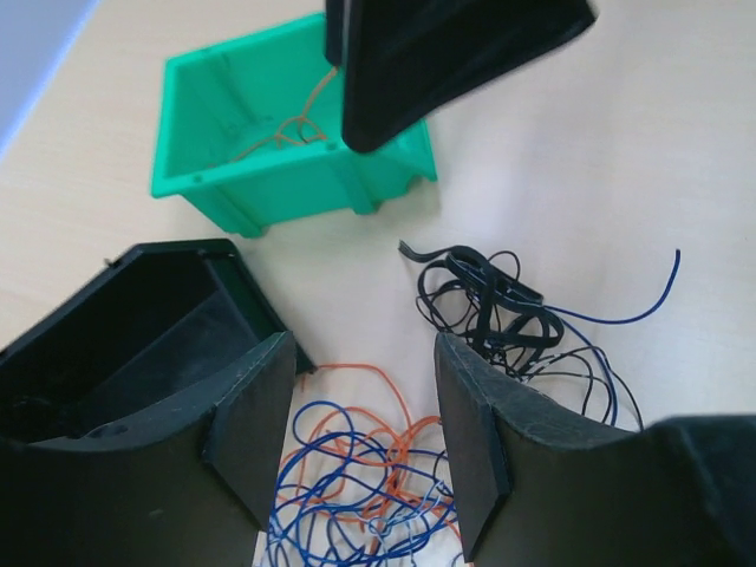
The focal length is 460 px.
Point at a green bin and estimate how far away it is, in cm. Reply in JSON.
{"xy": [229, 91], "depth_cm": 35.6}
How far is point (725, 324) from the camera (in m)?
0.261
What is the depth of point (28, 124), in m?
0.475
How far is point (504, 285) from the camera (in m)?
0.275
